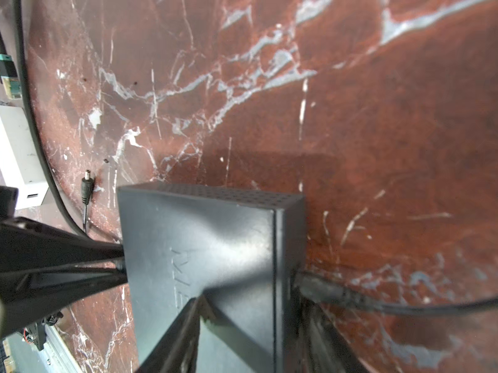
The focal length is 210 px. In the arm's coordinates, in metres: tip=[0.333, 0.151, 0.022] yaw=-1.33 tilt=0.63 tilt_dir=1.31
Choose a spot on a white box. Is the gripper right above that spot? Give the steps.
White box: at (18, 151)
Going straight down, the gripper lands at: (246, 308)
Offset right in the picture ≈ -0.301 m
Offset up in the picture ≈ 0.063 m
Picture right, in the arm's axes = (cos(yaw), sin(yaw)) = (cos(-1.33), sin(-1.33)) = (0.238, -0.971)
Picture up, in the arm's axes = (-sin(yaw), cos(yaw)) = (0.971, 0.238)
Move = offset right · picture right + offset up · picture up = -0.301 · (0.238, -0.971) + 0.063 · (0.971, 0.238) = (-0.010, 0.307) m
New position = tip + move = (0.333, 0.151) + (-0.010, 0.307) = (0.323, 0.458) m
Length of the move = √((-0.010)² + 0.307²) = 0.307 m
Lined up (within 0.02 m)? 0.307 ≥ 0.02, so no
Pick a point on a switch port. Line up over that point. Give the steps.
Switch port: at (32, 195)
Going straight down, the gripper lands at: (246, 308)
Offset right in the picture ≈ -0.303 m
Offset up in the picture ≈ 0.014 m
Picture right, in the arm's axes = (cos(yaw), sin(yaw)) = (cos(-1.33), sin(-1.33)) = (0.238, -0.971)
Picture up, in the arm's axes = (-sin(yaw), cos(yaw)) = (0.971, 0.238)
Move = offset right · picture right + offset up · picture up = -0.303 · (0.238, -0.971) + 0.014 · (0.971, 0.238) = (-0.059, 0.298) m
New position = tip + move = (0.333, 0.151) + (-0.059, 0.298) = (0.274, 0.449) m
Length of the move = √((-0.059)² + 0.298²) = 0.304 m
Lined up already (within 0.02 m)? 0.304 ≥ 0.02, so no
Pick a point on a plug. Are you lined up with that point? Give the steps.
Plug: at (86, 185)
Going straight down, the gripper lands at: (246, 308)
Offset right in the picture ≈ -0.170 m
Offset up in the picture ≈ 0.037 m
Picture right, in the arm's axes = (cos(yaw), sin(yaw)) = (cos(-1.33), sin(-1.33)) = (0.238, -0.971)
Picture up, in the arm's axes = (-sin(yaw), cos(yaw)) = (0.971, 0.238)
Move = offset right · picture right + offset up · picture up = -0.170 · (0.238, -0.971) + 0.037 · (0.971, 0.238) = (-0.005, 0.174) m
New position = tip + move = (0.333, 0.151) + (-0.005, 0.174) = (0.328, 0.325) m
Length of the move = √((-0.005)² + 0.174²) = 0.174 m
Lined up (within 0.02 m)? 0.174 ≥ 0.02, so no
